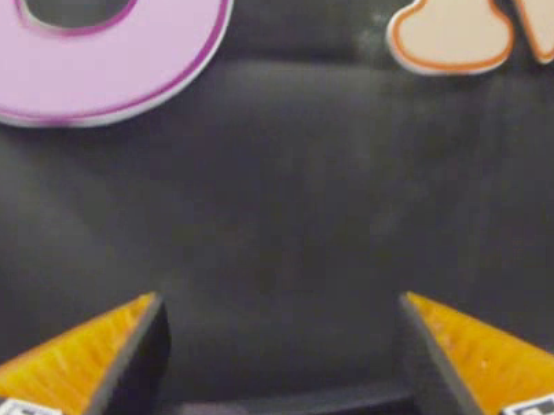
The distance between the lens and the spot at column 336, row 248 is 33.8 cm.
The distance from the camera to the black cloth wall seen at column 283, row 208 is 32.3 cm.
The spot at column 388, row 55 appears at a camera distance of 29.1 cm.
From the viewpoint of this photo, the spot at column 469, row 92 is 30.6 cm away.
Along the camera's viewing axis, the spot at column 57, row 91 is 28.2 cm out.
